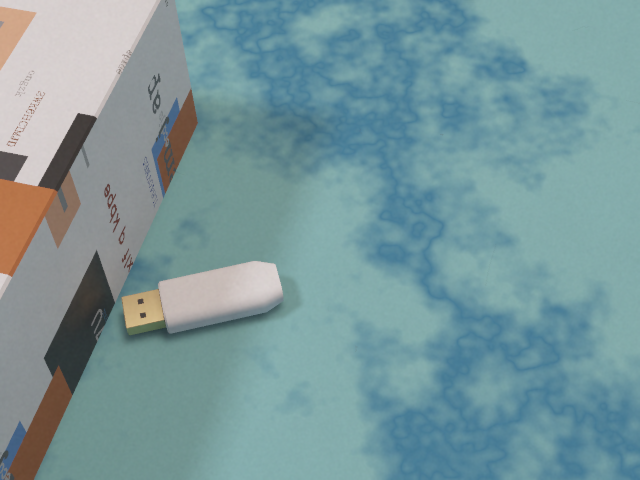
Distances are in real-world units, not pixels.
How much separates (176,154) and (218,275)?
5.7 cm

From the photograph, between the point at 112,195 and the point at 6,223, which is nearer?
the point at 6,223

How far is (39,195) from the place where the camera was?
284 mm

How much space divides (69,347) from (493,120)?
0.169 meters

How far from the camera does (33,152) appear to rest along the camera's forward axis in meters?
0.293

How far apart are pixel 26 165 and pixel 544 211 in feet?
0.552

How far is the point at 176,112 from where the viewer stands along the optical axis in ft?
1.191

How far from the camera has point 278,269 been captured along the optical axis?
1.142 ft

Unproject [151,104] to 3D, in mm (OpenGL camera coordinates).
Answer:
(-53, 43, -339)

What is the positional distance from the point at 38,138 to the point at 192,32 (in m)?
0.135

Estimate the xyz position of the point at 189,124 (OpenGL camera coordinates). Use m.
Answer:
(-0.046, 0.041, -0.378)

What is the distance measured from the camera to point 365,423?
0.314 m

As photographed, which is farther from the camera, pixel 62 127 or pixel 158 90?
pixel 158 90

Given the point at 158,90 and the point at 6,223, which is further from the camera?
the point at 158,90

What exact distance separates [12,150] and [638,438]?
0.193 m

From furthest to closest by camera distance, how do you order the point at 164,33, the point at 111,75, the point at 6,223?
the point at 164,33 → the point at 111,75 → the point at 6,223

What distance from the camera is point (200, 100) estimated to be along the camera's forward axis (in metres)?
0.395

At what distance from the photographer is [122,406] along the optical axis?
1.051 ft

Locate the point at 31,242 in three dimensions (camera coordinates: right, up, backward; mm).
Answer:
(-74, -1, -276)

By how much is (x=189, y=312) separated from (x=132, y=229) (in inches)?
1.42

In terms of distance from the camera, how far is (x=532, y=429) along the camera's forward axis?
0.311m

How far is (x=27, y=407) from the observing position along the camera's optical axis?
0.293 meters

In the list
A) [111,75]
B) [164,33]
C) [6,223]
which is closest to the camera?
[6,223]
